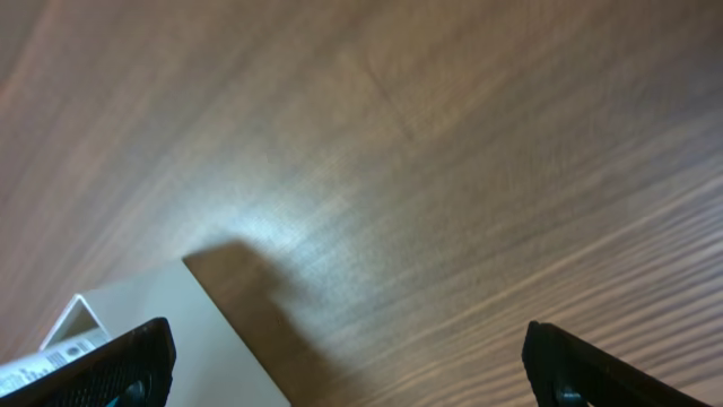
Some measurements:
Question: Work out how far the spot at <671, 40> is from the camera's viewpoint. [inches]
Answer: 8.3 inches from the camera.

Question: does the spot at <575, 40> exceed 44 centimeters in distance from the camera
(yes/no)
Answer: no

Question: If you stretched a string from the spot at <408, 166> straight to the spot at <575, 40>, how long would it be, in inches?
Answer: About 5.2 inches.

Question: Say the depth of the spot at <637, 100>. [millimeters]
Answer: 220 millimeters.

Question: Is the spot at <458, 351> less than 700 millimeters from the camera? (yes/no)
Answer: yes

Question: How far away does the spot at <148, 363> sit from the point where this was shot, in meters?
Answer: Around 0.082 meters.

